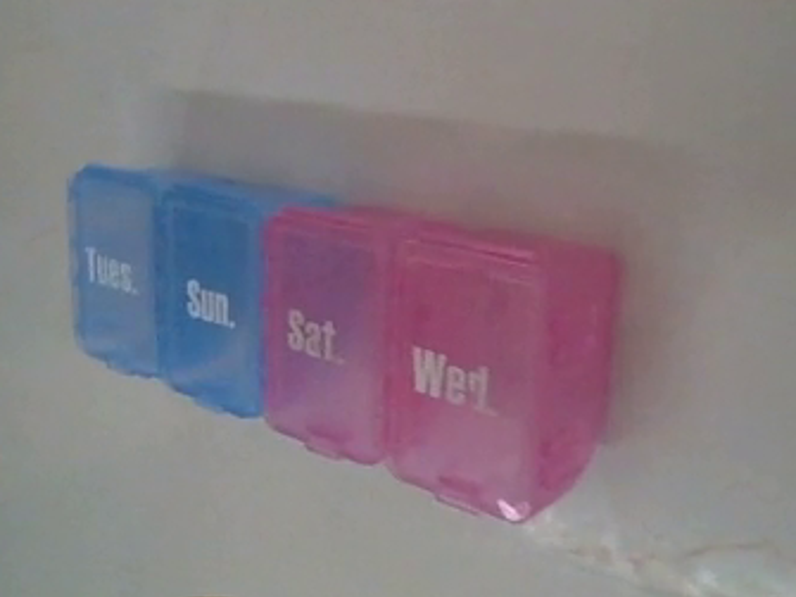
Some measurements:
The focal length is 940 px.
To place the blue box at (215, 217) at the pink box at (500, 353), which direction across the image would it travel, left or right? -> Right.
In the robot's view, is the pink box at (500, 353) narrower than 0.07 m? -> Yes.
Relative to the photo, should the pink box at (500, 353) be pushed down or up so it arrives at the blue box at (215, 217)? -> Up.
